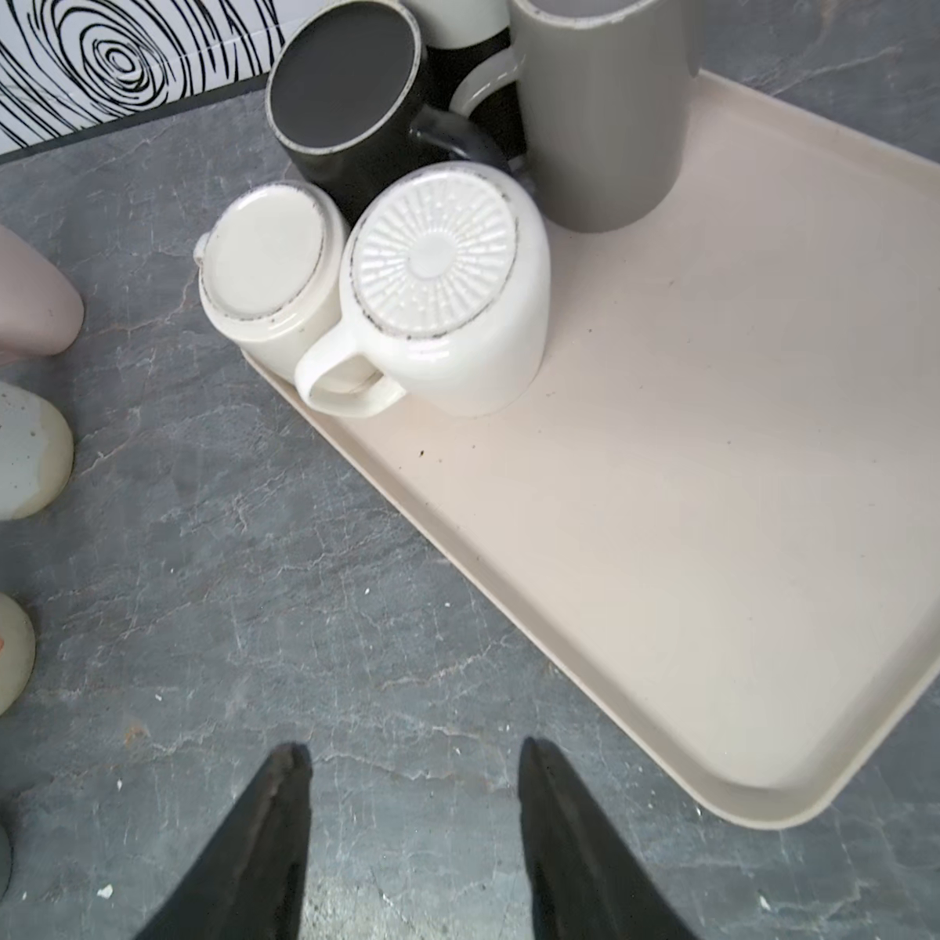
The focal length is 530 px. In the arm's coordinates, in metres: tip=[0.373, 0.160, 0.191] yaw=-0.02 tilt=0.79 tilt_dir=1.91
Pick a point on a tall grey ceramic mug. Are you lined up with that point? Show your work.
Tall grey ceramic mug: at (599, 60)
Where the gripper would land if lowered vertically: (529, 669)
Offset right in the picture ~ 0.052 m
Offset up in the picture ~ 0.214 m
Picture right, in the arm's axes = (cos(yaw), sin(yaw)) = (cos(-0.02), sin(-0.02)) = (1.000, -0.020)
Picture up, in the arm's axes = (-sin(yaw), cos(yaw)) = (0.020, 1.000)
Move = offset right * picture right + offset up * picture up = 0.052 * (1.000, -0.020) + 0.214 * (0.020, 1.000) = (0.056, 0.213) m
Goal = tip + move = (0.373, 0.160) + (0.056, 0.213) = (0.429, 0.373) m
Distance to move = sqrt(0.056**2 + 0.213**2) = 0.220 m
Lined up (within 0.02 m)? 0.220 >= 0.02, so no
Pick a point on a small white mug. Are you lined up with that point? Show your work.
Small white mug: at (448, 246)
Where the gripper would land if lowered vertically: (529, 669)
Offset right in the picture ~ -0.012 m
Offset up in the picture ~ 0.163 m
Picture right, in the arm's axes = (cos(yaw), sin(yaw)) = (cos(-0.02), sin(-0.02)) = (1.000, -0.020)
Picture up, in the arm's axes = (-sin(yaw), cos(yaw)) = (0.020, 1.000)
Move = offset right * picture right + offset up * picture up = -0.012 * (1.000, -0.020) + 0.163 * (0.020, 1.000) = (-0.009, 0.163) m
Goal = tip + move = (0.373, 0.160) + (-0.009, 0.163) = (0.364, 0.323) m
Distance to move = sqrt((-0.009)**2 + 0.163**2) = 0.163 m
Lined up (within 0.02 m)? 0.163 >= 0.02, so no
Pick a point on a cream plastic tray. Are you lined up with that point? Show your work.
Cream plastic tray: at (855, 370)
Where the gripper would land if lowered vertically: (529, 669)
Offset right in the picture ~ 0.154 m
Offset up in the picture ~ 0.124 m
Picture right, in the arm's axes = (cos(yaw), sin(yaw)) = (cos(-0.02), sin(-0.02)) = (1.000, -0.020)
Picture up, in the arm's axes = (-sin(yaw), cos(yaw)) = (0.020, 1.000)
Move = offset right * picture right + offset up * picture up = 0.154 * (1.000, -0.020) + 0.124 * (0.020, 1.000) = (0.156, 0.121) m
Goal = tip + move = (0.373, 0.160) + (0.156, 0.121) = (0.529, 0.281) m
Distance to move = sqrt(0.156**2 + 0.121**2) = 0.197 m
Lined up (within 0.02 m)? 0.197 >= 0.02, so no
